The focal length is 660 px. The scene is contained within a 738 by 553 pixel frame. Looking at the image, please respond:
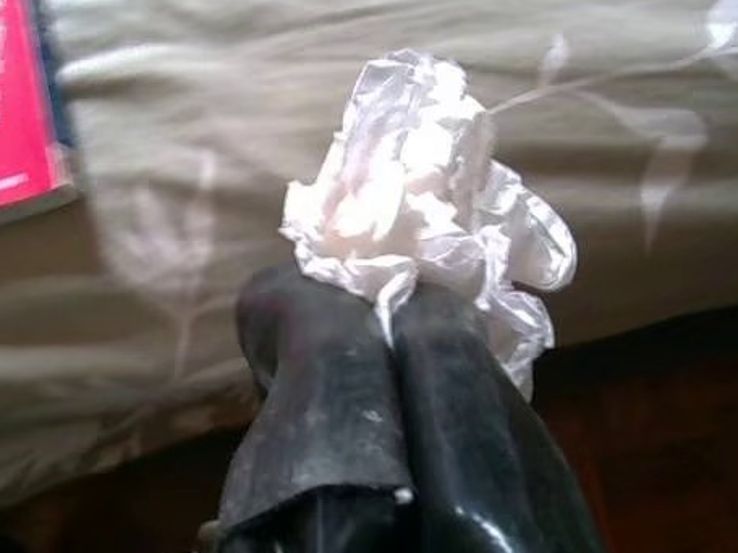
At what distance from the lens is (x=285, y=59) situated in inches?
9.53

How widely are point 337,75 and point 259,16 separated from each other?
0.125ft

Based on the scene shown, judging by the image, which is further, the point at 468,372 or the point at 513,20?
the point at 513,20

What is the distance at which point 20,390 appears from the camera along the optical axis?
0.732ft

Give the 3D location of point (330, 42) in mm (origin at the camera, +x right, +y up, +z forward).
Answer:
(-14, 87, 245)

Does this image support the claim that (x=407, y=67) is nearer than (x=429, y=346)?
No

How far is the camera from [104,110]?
230mm

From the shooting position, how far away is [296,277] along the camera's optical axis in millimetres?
92

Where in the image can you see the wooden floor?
[712,482]

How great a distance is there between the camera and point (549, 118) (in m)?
0.242

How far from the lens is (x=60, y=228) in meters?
0.217

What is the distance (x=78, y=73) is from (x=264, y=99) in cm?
6.7

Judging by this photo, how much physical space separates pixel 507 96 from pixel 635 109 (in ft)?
0.160

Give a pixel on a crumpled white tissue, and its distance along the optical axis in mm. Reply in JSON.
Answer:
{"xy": [421, 206], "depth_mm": 94}

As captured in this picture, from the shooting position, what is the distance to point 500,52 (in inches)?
9.72

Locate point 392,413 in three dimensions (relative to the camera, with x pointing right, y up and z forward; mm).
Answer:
(2, -13, 61)

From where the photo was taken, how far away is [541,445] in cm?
6.1

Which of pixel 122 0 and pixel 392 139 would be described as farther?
pixel 122 0

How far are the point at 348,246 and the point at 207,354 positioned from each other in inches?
6.18
